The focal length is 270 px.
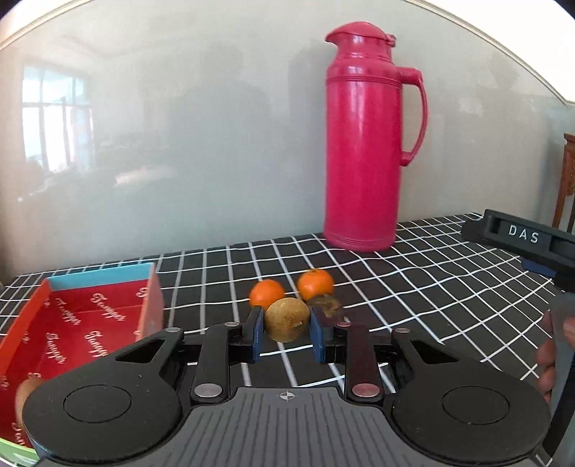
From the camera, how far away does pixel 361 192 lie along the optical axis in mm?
399

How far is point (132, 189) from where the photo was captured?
41.1 centimetres

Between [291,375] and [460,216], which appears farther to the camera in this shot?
[460,216]

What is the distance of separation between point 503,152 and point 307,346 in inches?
31.94

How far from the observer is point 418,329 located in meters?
0.256

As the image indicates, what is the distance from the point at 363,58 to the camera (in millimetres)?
315

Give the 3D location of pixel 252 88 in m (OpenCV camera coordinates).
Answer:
(-0.059, -0.272, 0.396)

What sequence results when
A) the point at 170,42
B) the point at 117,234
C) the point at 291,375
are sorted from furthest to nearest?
1. the point at 117,234
2. the point at 170,42
3. the point at 291,375

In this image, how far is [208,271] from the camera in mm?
380

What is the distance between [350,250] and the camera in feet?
1.417

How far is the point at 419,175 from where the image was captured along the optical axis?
537 millimetres

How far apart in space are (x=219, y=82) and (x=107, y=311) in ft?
1.274

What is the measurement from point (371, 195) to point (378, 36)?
265 millimetres

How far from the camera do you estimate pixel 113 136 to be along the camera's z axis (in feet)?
1.195

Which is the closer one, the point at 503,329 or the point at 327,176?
the point at 503,329

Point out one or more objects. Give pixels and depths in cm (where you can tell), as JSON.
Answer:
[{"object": "glossy grey wall", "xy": [179, 144], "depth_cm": 40.5}, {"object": "cloth", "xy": [414, 287], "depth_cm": 32.8}, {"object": "dark brown fruit", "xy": [326, 304]}]

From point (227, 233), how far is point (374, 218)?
261mm

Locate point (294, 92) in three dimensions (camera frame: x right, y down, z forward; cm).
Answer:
(1.3, -27.4, 41.5)
